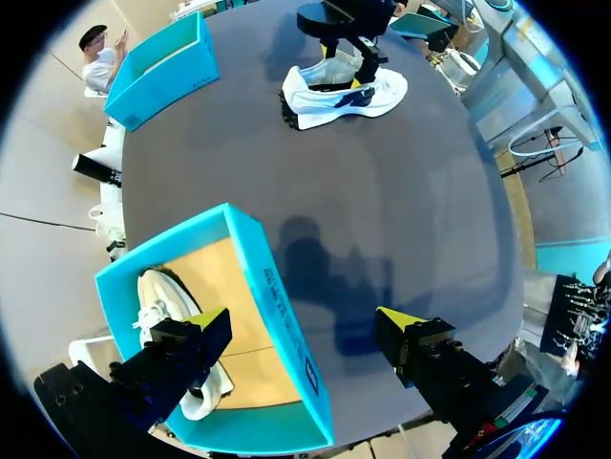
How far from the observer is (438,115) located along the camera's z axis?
358mm

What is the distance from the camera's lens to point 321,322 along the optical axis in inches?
12.84

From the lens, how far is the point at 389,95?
310 mm

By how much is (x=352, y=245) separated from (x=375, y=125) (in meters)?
0.25

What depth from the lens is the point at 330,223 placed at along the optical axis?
340 mm

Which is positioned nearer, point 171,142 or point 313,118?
point 313,118

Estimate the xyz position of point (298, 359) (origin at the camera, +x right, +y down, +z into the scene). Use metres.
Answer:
(-0.007, 0.163, 0.227)

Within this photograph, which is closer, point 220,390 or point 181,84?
point 220,390

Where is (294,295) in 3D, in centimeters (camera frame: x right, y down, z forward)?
(-1.6, 10.3, 33.1)

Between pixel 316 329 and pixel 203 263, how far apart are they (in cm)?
23.3

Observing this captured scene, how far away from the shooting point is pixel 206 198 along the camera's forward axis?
34.7 cm

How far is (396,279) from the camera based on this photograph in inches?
13.00

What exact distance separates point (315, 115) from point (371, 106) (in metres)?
0.12

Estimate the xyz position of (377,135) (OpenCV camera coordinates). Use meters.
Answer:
(0.148, -0.198, 0.353)

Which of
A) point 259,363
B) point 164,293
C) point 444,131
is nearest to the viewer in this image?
point 164,293

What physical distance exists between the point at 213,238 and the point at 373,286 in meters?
0.28

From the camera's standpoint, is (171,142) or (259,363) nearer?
(259,363)

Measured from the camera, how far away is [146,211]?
348 mm

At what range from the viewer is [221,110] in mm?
364

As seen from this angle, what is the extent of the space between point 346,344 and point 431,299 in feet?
0.62

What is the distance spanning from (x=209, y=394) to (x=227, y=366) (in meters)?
0.08

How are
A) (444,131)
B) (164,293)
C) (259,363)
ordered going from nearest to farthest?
(164,293)
(259,363)
(444,131)

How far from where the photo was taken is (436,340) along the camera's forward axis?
6.4cm
